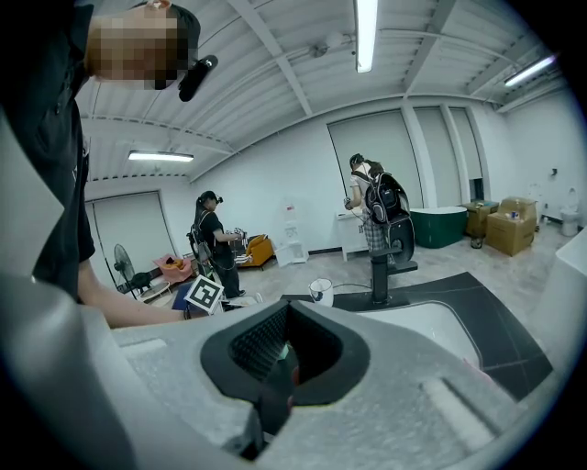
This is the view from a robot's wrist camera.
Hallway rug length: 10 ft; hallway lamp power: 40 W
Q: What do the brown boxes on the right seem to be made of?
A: They seem to be made of cardboard.
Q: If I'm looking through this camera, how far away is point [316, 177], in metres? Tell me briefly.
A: Estimated at 2.53 m.
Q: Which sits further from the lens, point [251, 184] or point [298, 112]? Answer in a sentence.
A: It would be point [251, 184].
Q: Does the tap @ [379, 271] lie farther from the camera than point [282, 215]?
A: No.
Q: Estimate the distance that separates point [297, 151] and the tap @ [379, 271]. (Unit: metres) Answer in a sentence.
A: That's roughly 2.74 m.
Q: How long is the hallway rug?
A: 10 ft
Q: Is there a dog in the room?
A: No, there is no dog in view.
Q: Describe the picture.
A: A fisheye view over a gripper shows a white room with a person close by on the left and two more people standing further back, among boxes, a fan and a dark counter with a basin.
